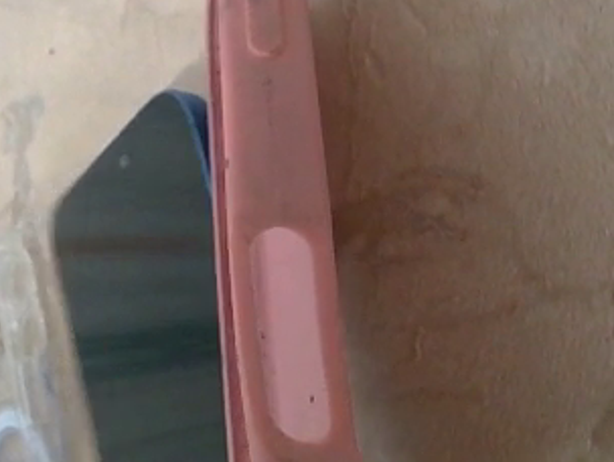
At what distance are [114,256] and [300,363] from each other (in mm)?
139

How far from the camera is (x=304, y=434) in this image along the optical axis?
6.9 cm

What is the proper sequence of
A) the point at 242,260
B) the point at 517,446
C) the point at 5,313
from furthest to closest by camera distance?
the point at 5,313
the point at 517,446
the point at 242,260

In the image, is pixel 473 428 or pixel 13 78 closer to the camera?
pixel 473 428

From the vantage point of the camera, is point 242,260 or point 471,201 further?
point 471,201

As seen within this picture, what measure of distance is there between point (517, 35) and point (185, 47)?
0.096 metres

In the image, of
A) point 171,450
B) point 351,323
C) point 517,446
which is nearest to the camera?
point 517,446

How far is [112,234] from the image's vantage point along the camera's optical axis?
20.3 centimetres

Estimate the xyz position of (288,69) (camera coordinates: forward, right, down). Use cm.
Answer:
(8.3, -0.2, -1.7)

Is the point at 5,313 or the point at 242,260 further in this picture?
the point at 5,313

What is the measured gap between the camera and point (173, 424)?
0.606ft

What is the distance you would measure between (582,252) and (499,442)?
3.4 centimetres

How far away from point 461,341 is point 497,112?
0.039 m

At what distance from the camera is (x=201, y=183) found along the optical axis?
175 mm

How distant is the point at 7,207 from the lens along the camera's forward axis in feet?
0.895

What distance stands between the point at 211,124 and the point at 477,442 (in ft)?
0.290

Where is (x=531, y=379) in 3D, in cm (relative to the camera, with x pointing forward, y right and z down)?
(12.4, 3.5, 2.3)

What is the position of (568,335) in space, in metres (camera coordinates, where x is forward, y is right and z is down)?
(0.120, 0.040, 0.016)

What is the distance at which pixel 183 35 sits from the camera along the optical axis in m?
0.201

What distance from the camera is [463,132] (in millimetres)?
137

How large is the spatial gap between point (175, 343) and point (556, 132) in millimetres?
101

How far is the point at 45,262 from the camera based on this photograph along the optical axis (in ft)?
0.818

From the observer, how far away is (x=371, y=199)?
151 mm
